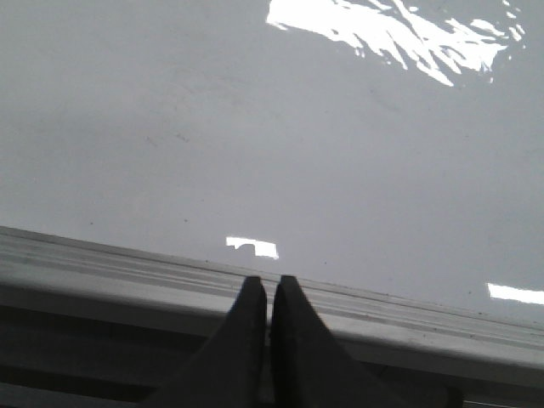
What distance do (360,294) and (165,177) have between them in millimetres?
106

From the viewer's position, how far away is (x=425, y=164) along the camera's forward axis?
23.7 centimetres

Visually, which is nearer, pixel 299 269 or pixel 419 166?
pixel 299 269

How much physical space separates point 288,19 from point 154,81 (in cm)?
8.3

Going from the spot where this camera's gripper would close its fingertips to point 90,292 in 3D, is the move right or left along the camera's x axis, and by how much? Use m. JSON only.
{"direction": "left", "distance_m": 0.064}

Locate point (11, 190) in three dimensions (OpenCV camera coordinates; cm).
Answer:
(-10.9, 0.2, 17.7)

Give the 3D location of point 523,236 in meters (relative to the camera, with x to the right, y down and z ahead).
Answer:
(0.137, 0.027, 0.231)

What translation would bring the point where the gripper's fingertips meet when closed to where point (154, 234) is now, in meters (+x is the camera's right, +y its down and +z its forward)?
(-0.051, -0.013, 0.066)

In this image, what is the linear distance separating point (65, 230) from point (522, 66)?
26.6cm

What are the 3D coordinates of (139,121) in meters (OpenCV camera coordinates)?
(-0.066, -0.033, 0.211)

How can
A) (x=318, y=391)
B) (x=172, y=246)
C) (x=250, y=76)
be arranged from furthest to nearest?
(x=250, y=76), (x=172, y=246), (x=318, y=391)

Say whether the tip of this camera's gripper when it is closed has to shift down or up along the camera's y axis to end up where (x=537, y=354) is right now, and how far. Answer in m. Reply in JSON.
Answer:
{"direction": "down", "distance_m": 0.040}

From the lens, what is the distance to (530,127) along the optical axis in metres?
0.253

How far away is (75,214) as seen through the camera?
6.99 inches

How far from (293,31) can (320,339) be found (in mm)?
197

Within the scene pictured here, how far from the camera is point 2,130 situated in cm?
19.2

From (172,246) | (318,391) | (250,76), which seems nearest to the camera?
(318,391)

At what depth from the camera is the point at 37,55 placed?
0.212 metres

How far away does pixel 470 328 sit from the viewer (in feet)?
0.616

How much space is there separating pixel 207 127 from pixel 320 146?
0.199 feet

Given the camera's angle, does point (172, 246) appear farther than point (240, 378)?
Yes

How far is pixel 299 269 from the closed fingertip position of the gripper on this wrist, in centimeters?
7.4

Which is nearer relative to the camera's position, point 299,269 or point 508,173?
point 299,269

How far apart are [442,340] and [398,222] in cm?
6.2

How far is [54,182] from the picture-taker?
18.5 centimetres

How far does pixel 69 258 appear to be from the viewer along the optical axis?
158mm

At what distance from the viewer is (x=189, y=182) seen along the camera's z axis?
202mm
